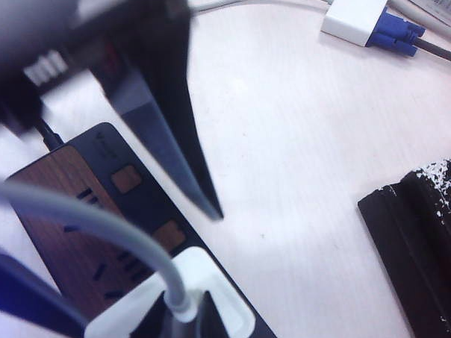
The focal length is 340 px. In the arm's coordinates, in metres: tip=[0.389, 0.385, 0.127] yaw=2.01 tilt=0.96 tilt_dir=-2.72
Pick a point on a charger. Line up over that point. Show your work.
Charger: at (198, 300)
Going straight down, the gripper lands at: (184, 304)
Offset right in the image ≈ 0.004 m
Offset up in the image ≈ 0.001 m
Image right, in the arm's axes = (cos(yaw), sin(yaw)) = (cos(2.01), sin(2.01)) = (-0.425, 0.905)
Image up, in the arm's axes = (-sin(yaw), cos(yaw)) = (-0.905, -0.425)
Move = offset right × image right + offset up × image up = 0.004 × (-0.425, 0.905) + 0.001 × (-0.905, -0.425) = (-0.003, 0.003) m
Goal = tip + move = (0.389, 0.385) + (-0.003, 0.003) = (0.386, 0.388) m
Length of the move = √((-0.003)² + 0.003²) = 0.004 m
Lined up to begin with (within 0.02 m)? 0.004 < 0.02, so yes
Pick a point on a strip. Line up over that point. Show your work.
Strip: at (85, 251)
Going straight down, the gripper lands at: (184, 304)
Offset right in the image ≈ -0.055 m
Offset up in the image ≈ 0.026 m
Image right, in the arm's axes = (cos(yaw), sin(yaw)) = (cos(2.01), sin(2.01)) = (-0.425, 0.905)
Image up, in the arm's axes = (-sin(yaw), cos(yaw)) = (-0.905, -0.425)
Move = offset right × image right + offset up × image up = -0.055 × (-0.425, 0.905) + 0.026 × (-0.905, -0.425) = (0.000, -0.061) m
Goal = tip + move = (0.389, 0.385) + (0.000, -0.061) = (0.389, 0.324) m
Length of the move = √(0.000² + (-0.061)²) = 0.061 m
Lined up to begin with (within 0.02 m)? 0.061 ≥ 0.02, so no
